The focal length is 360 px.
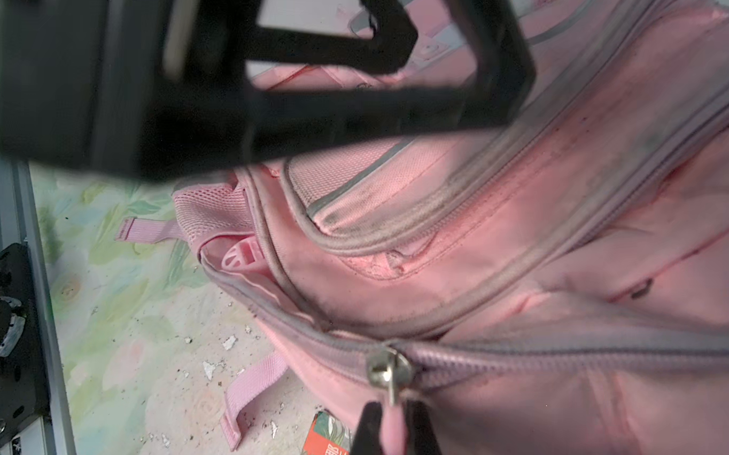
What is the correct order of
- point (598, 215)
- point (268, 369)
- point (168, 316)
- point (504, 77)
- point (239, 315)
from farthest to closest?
1. point (168, 316)
2. point (239, 315)
3. point (268, 369)
4. point (598, 215)
5. point (504, 77)

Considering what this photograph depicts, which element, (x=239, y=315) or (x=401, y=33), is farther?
(x=239, y=315)

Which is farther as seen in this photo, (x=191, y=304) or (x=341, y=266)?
(x=191, y=304)

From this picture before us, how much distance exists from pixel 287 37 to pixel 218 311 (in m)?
0.273

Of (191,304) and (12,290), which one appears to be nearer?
(191,304)

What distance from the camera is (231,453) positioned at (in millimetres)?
284

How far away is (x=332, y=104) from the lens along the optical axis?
0.197 ft

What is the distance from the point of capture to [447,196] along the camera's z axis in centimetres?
12.2

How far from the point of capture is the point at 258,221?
150 mm

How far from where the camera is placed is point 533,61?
0.250ft

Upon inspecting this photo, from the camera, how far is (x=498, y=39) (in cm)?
6.9

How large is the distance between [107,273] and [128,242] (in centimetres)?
3.3

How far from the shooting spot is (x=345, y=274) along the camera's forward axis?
137mm

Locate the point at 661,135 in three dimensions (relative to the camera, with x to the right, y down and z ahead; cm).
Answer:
(8.9, -2.6, 10.1)

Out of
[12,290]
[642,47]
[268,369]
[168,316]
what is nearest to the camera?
[642,47]

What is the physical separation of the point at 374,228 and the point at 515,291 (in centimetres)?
5.1

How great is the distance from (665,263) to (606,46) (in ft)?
0.240

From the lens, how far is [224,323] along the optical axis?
0.330 m

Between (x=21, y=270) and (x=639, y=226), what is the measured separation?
55.0 cm

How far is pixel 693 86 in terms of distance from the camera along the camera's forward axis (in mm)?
107

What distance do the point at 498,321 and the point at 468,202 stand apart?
0.038 metres

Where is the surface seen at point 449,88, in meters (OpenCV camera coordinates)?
(0.018, -0.027, 0.072)

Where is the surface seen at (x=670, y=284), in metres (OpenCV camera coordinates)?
(0.080, 0.014, 0.089)
